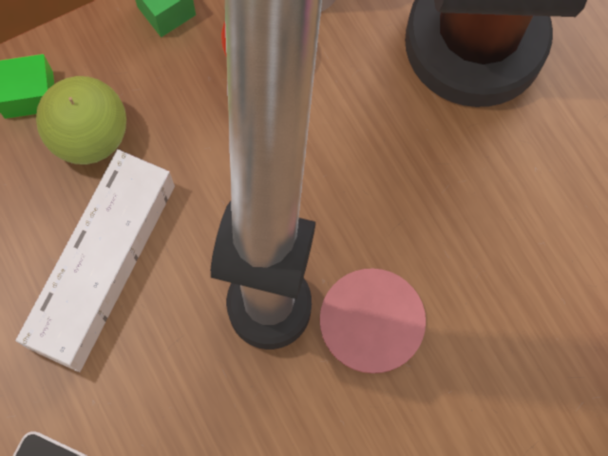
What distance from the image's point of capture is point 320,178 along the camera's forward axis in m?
0.842

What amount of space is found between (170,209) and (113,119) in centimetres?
9.3

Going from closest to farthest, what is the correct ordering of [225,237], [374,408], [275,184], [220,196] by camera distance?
[275,184]
[225,237]
[374,408]
[220,196]

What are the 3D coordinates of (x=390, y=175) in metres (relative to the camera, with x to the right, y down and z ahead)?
(0.077, -0.047, 0.844)

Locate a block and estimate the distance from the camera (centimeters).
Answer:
[24, 85], 82.7 centimeters

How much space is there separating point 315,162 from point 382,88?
0.310 ft

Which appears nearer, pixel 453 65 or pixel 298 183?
pixel 298 183

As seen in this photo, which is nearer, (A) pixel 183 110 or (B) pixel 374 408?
(B) pixel 374 408

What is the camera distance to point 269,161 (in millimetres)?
482

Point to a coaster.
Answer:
(372, 320)

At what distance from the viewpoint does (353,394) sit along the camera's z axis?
78.7 centimetres

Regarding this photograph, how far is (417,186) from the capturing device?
841 mm

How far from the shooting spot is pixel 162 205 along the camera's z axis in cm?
82.5

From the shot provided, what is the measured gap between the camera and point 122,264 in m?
0.778

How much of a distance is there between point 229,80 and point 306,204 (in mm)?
399

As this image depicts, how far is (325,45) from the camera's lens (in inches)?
34.63

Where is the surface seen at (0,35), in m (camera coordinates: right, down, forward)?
(-0.320, -0.203, 1.005)

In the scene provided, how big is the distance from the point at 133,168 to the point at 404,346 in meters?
0.272

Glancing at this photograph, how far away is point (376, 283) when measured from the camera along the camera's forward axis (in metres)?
0.811
